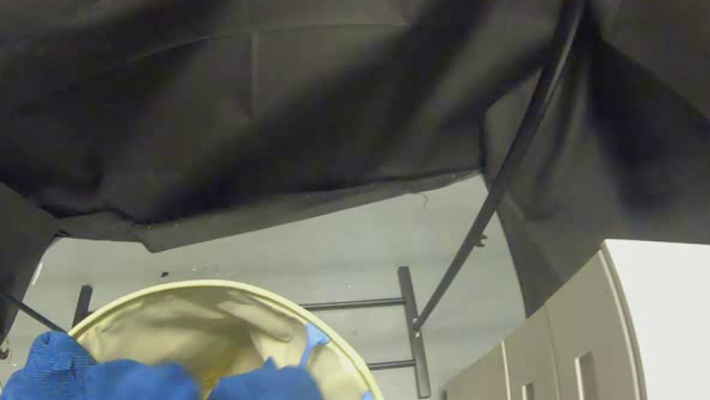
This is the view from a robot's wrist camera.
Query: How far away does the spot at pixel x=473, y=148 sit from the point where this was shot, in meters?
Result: 1.045
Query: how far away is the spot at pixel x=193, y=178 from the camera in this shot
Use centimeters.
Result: 95.4
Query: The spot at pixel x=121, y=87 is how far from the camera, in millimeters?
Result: 725
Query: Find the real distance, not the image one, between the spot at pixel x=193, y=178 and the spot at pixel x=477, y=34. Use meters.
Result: 0.828
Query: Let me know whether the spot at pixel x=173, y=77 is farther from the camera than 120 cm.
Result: no
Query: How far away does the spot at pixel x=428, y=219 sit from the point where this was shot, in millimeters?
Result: 1091
